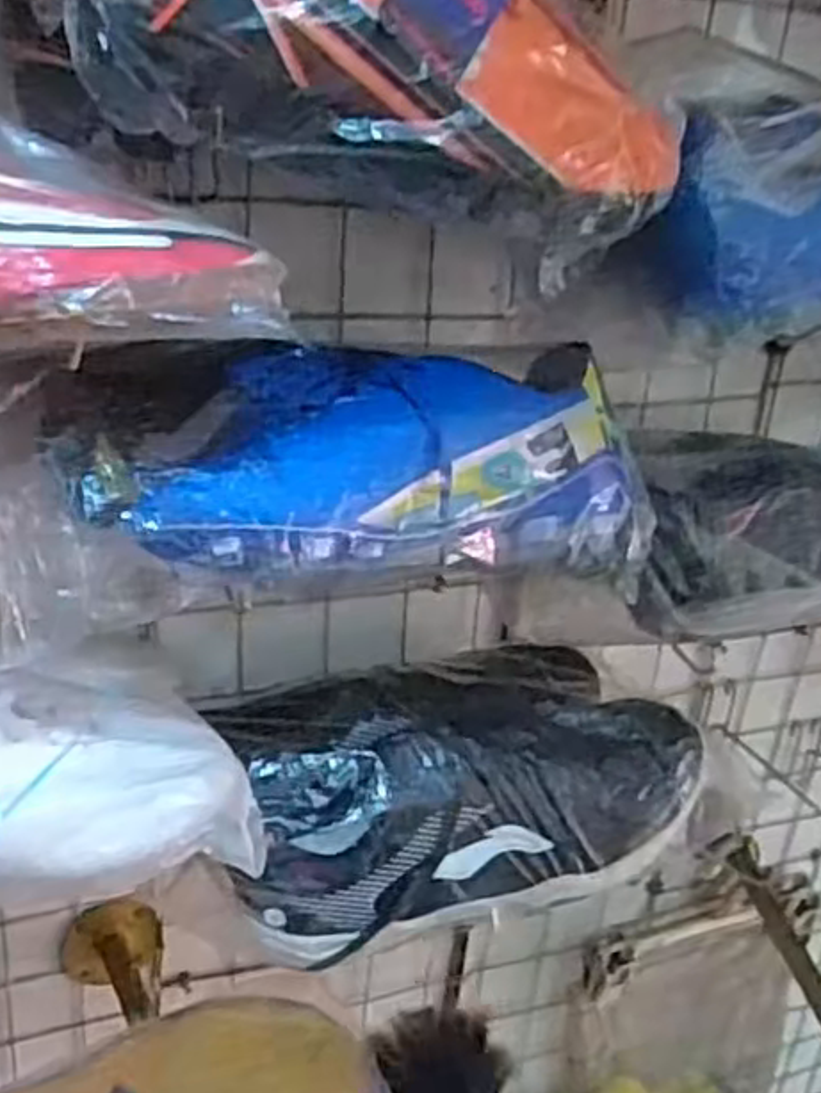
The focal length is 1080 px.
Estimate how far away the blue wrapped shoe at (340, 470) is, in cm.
50.3
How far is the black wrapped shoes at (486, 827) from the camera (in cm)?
61.7
